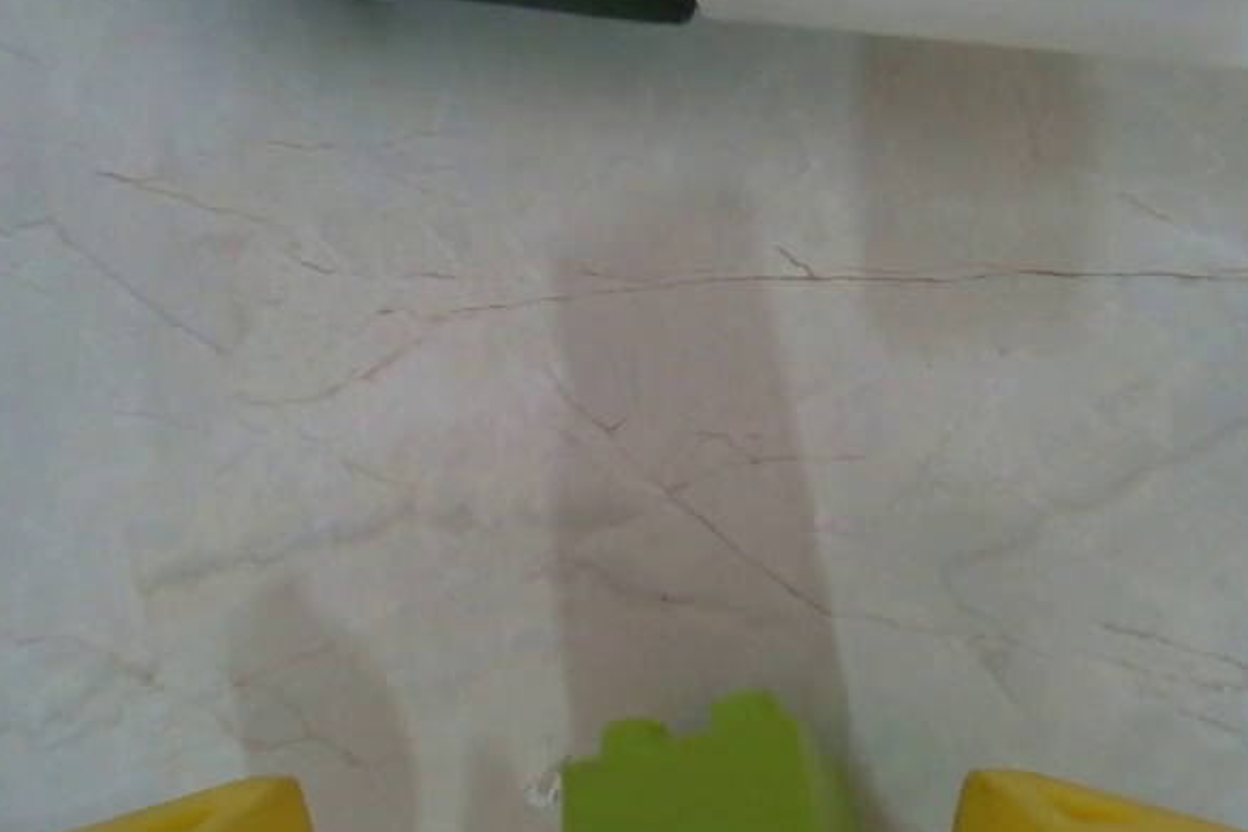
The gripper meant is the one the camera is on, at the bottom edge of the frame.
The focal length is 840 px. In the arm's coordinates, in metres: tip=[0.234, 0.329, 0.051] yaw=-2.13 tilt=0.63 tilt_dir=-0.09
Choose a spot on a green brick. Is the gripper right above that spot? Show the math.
Green brick: at (712, 820)
Where the gripper would land: (651, 799)
Offset right in the image ≈ 0.008 m
Offset up in the image ≈ -0.001 m
Image right, in the arm's axes = (cos(yaw), sin(yaw)) = (cos(-2.13), sin(-2.13)) = (-0.531, -0.848)
Image up, in the arm's axes = (-sin(yaw), cos(yaw)) = (0.848, -0.531)
Move = offset right × image right + offset up × image up = 0.008 × (-0.531, -0.848) + (-0.001) × (0.848, -0.531) = (-0.005, -0.006) m
New position = tip + move = (0.234, 0.329) + (-0.005, -0.006) = (0.229, 0.323) m
Distance to move = √((-0.005)² + (-0.006)²) = 0.008 m
Lined up (within 0.02 m)? 0.008 < 0.02, so yes
